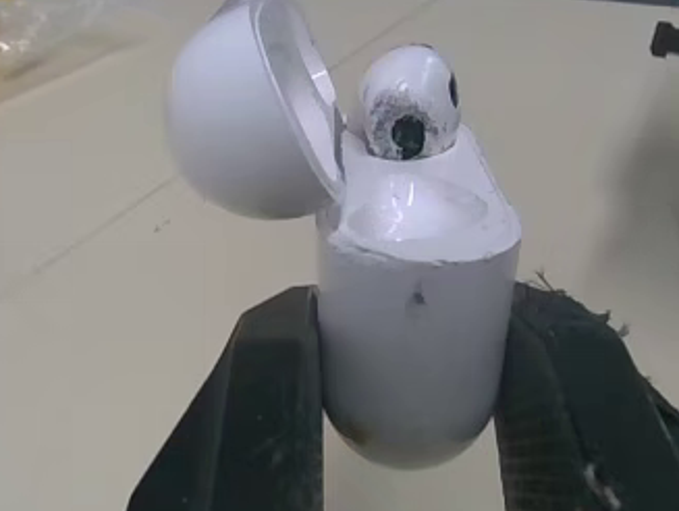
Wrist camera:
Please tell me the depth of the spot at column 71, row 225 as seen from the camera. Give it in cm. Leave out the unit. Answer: 34
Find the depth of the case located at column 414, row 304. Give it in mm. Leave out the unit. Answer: 76
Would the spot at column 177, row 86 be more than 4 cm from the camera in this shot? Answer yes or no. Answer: yes
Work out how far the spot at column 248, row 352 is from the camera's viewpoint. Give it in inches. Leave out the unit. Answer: 3
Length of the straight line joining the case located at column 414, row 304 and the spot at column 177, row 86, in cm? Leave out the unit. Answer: 3
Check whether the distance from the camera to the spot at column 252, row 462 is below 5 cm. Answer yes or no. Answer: no
